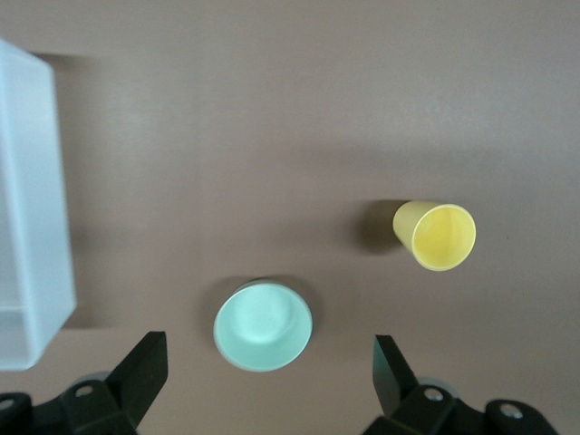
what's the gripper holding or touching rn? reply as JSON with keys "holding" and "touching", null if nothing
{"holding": null, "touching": null}

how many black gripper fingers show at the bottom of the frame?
There are two black gripper fingers.

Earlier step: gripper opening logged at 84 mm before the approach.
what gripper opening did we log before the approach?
84 mm

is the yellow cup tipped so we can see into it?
Yes, its opening is visible

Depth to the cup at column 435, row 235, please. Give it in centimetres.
roughly 44.1 centimeters

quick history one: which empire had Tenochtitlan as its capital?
Tenochtitlan was the capital of the Aztec Empire.

